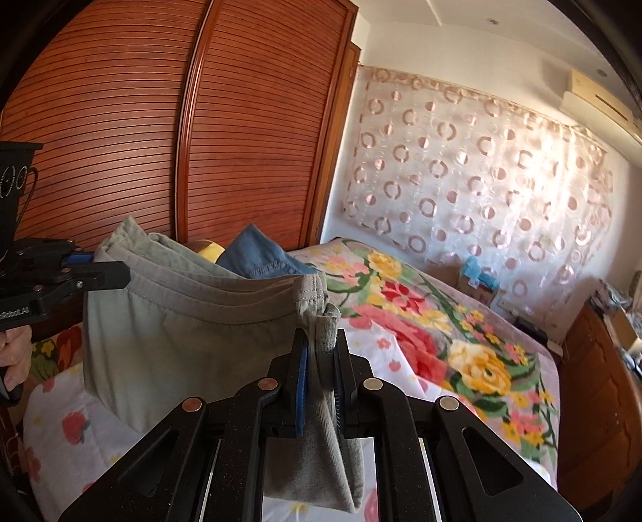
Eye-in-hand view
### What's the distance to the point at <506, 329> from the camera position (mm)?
I'd say 1036mm.

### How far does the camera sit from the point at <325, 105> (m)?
It's 0.982m away.

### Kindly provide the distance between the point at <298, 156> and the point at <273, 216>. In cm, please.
About 28.5cm apart.

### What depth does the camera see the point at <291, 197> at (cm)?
It's 112.4cm away.

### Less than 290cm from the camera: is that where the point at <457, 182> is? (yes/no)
yes

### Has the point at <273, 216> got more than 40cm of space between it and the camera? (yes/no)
yes

